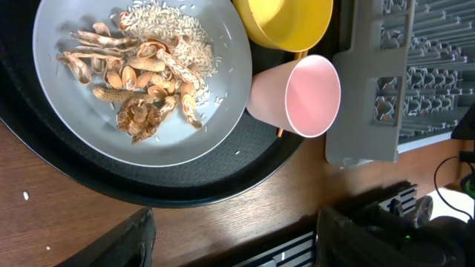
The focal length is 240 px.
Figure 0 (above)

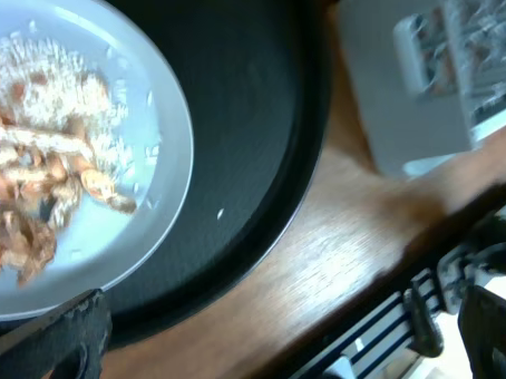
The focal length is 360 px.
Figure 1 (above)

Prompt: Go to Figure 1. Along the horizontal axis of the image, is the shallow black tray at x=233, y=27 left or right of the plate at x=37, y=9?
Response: right

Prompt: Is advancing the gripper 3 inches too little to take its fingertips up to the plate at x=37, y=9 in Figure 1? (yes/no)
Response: Yes

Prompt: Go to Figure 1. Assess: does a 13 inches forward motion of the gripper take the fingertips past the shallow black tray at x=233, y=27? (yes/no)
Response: Yes

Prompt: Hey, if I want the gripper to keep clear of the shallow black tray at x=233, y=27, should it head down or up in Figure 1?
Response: down

